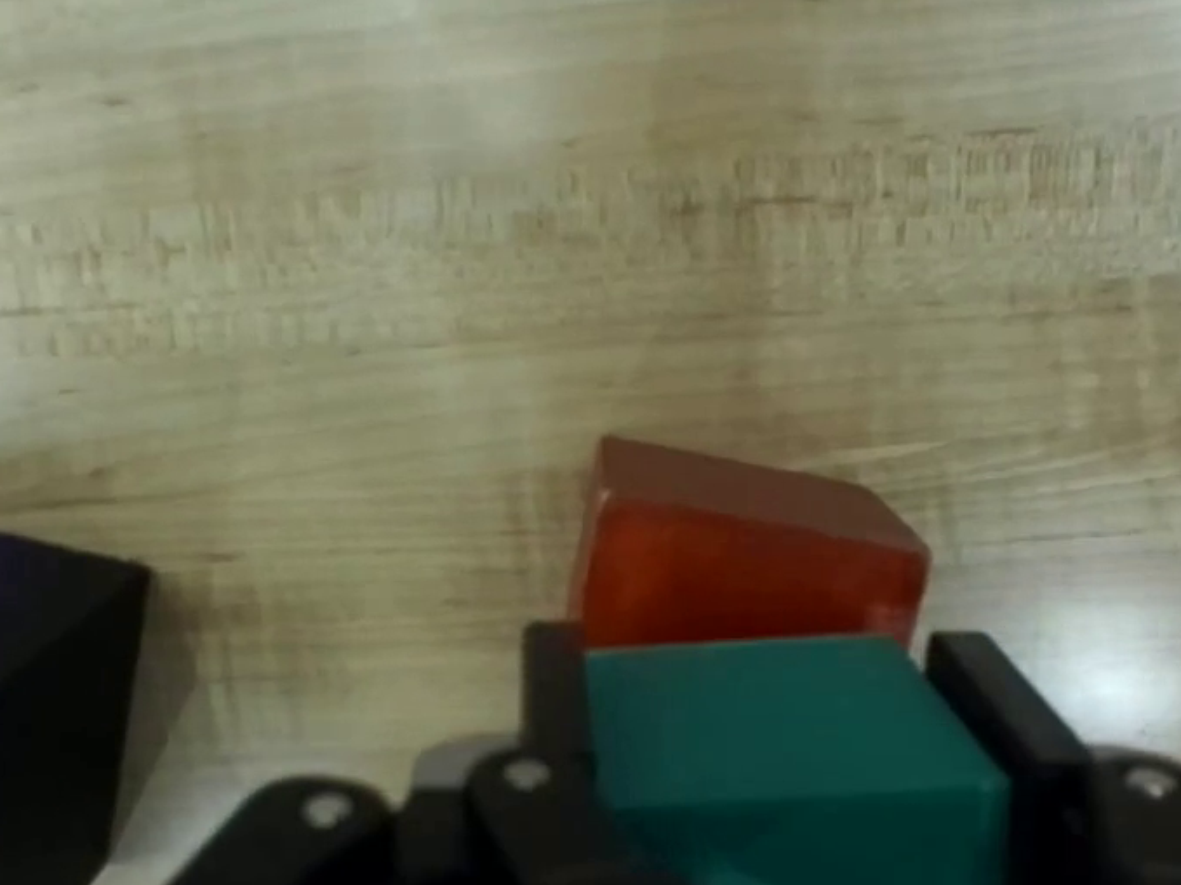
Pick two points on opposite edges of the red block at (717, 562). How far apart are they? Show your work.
Physical size ~ 4.8 cm
Edge pixels: (583, 538), (920, 599)
Size in pixels = sqrt((920 - 583)**2 + (599 - 538)**2) = 342 px
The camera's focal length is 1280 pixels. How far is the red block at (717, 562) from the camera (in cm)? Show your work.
Distance = focal length * physical size / size in pixels = 1280 * 4.8 / 342 = 18.0 cm
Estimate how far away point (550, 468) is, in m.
0.237
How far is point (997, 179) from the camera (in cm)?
21.9
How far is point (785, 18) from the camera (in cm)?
21.5
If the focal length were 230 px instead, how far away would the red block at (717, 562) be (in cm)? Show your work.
Distance = focal length * physical size / size in pixels = 230 * 4.8 / 342 = 3.2 cm
